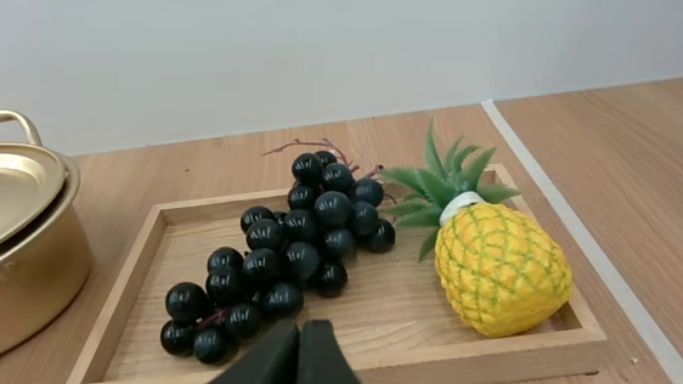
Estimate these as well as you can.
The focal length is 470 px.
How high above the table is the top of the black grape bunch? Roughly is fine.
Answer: 56 millimeters
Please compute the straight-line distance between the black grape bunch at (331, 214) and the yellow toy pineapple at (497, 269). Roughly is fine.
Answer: 99 millimeters
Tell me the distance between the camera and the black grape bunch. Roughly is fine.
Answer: 270 millimeters
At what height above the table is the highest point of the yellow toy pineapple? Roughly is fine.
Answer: 65 millimeters
